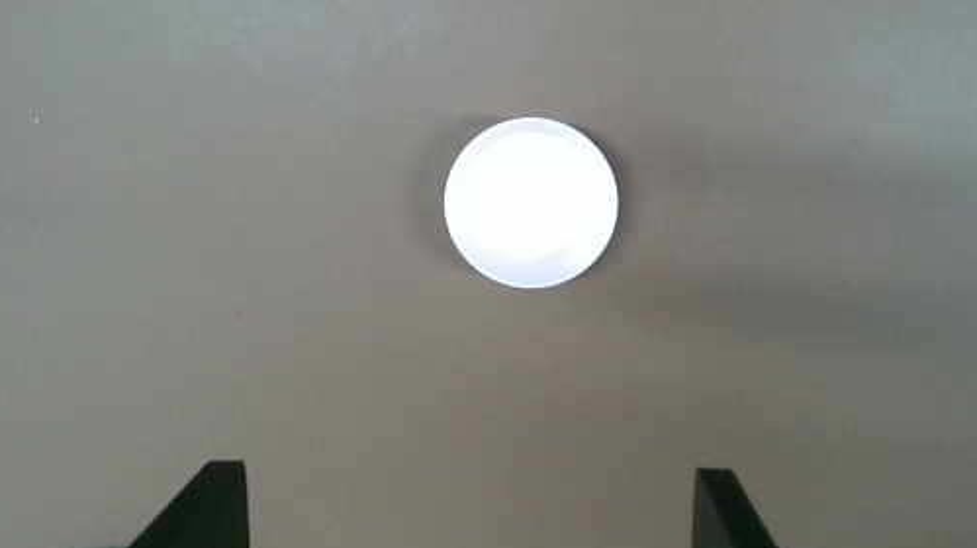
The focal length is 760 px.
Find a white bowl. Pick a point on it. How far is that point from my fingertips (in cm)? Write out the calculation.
Where the fingertips would meet: pixel (471, 512), depth ≈ 16.4 cm
White bowl: pixel (531, 204), depth ≈ 56.3 cm
Forward = object depth - fingertip depth = 56.3 - 16.4 = 39.9 cm
Right of the fingertips ≈ 2.0 cm
Down from the fingertips ≈ -7.8 cm
Total distance = sqrt(forward^2 + right^2 + down^2) = sqrt(39.9^2 + 2.0^2 + (-7.8)^2) = 40.7 cm
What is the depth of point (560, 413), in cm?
59.8
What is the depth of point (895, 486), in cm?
59.8
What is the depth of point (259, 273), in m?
0.58
